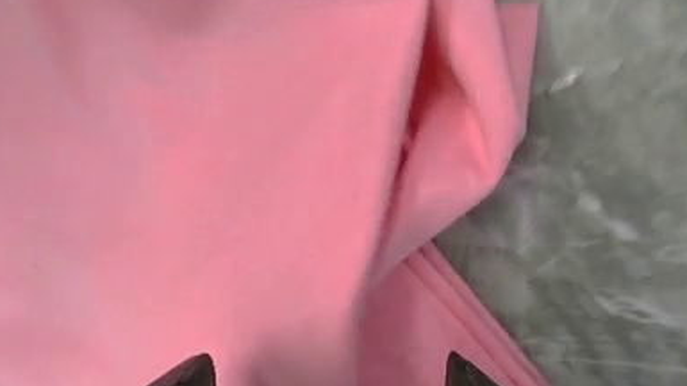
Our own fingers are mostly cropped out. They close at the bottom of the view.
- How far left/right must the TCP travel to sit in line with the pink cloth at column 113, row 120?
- It comes to 6.4 centimetres left.
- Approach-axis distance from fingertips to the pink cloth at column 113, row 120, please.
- It's 8.5 centimetres.
